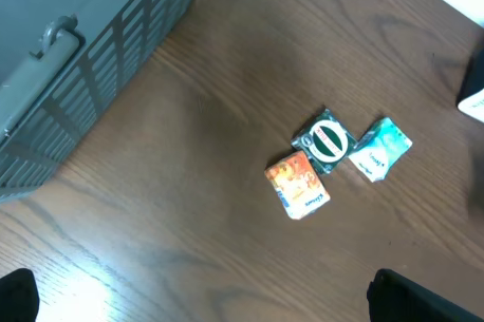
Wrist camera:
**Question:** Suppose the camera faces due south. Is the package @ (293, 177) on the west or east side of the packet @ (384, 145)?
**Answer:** East

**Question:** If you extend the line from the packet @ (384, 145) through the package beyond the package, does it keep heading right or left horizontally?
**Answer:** Left

